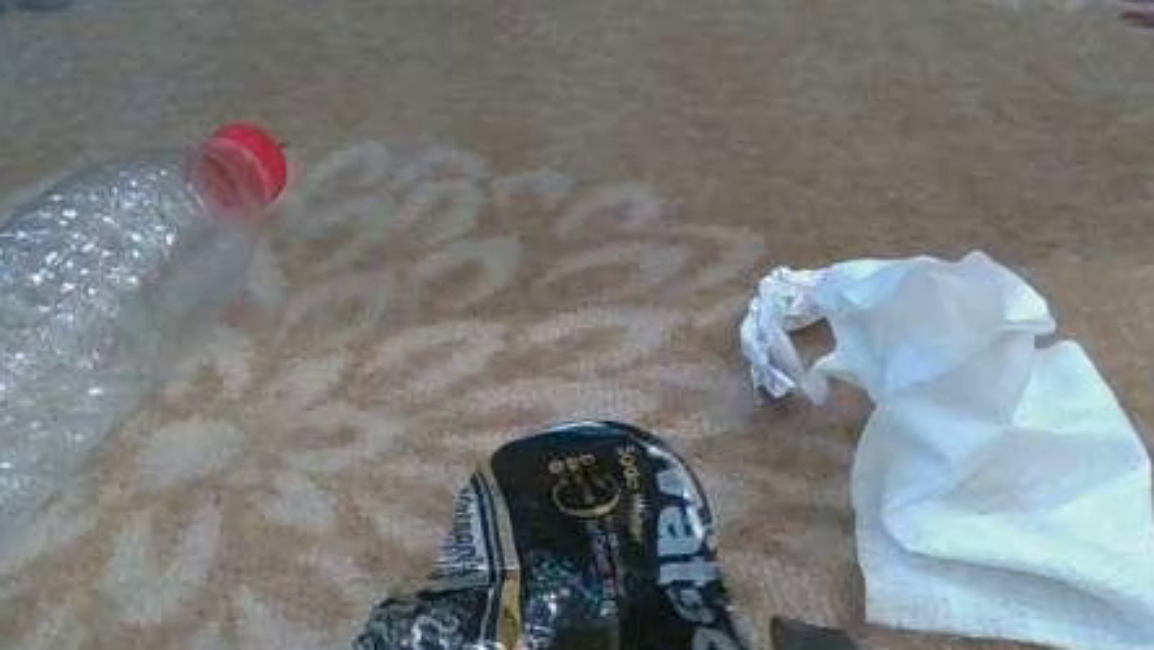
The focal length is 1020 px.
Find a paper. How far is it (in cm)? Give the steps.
Location: (1004, 464)
Edges: (873, 260), (1063, 647)
Apparent size = √((1063 − 873)² + (647 − 260)²) = 431 px
Actual size ≈ 11.4 cm
Depth = focal length × actual size ÷ apparent size = 1020 × 11.4 ÷ 431 = 27.0 cm
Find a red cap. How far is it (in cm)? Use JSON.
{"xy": [240, 144], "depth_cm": 37.5}
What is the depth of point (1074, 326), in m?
0.372
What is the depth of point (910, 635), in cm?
26.1
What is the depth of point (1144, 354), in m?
0.360
